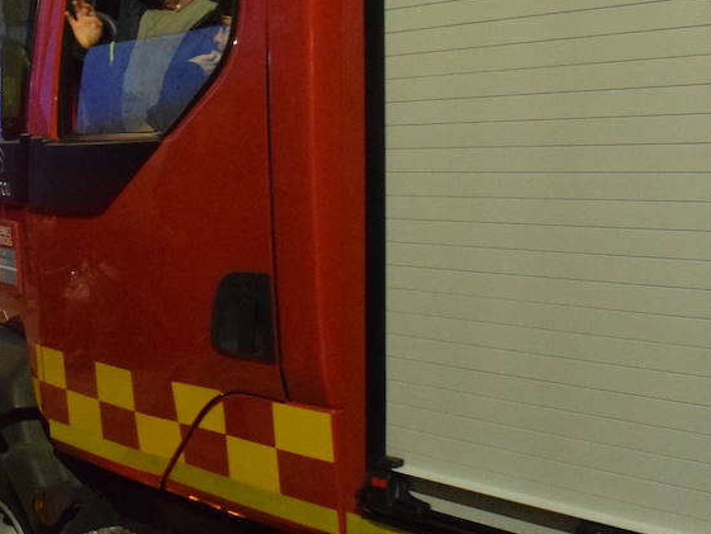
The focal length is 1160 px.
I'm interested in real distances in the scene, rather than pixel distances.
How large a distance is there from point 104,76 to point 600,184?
4.81ft

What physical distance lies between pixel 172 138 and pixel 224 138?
0.18 meters

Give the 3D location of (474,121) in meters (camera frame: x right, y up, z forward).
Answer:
(0.20, 0.25, 1.95)

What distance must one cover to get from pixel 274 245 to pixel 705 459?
0.95 m

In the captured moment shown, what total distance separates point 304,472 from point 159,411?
1.59 ft

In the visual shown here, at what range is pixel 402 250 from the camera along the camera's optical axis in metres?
2.09

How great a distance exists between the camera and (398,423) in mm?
2130

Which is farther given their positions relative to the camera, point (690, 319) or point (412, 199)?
point (412, 199)

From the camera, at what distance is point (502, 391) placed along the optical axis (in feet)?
6.36

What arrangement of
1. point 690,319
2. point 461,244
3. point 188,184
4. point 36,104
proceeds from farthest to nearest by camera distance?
point 36,104, point 188,184, point 461,244, point 690,319

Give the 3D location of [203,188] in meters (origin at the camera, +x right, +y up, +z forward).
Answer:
(-0.32, 0.17, 2.43)

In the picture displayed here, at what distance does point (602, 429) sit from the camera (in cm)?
180

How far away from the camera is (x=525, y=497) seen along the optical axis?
1.93 metres

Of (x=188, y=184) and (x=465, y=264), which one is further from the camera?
(x=188, y=184)

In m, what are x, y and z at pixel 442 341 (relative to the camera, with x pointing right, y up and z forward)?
(0.15, -0.13, 2.03)

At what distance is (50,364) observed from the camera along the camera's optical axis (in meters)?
3.03

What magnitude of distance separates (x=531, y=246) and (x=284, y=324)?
607 millimetres

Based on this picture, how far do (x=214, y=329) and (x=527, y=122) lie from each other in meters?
0.88

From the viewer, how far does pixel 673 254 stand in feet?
5.56

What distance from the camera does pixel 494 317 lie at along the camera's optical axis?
76.3 inches

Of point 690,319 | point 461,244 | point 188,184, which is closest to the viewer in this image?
point 690,319

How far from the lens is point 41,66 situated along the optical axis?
116 inches

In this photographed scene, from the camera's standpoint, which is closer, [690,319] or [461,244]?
[690,319]
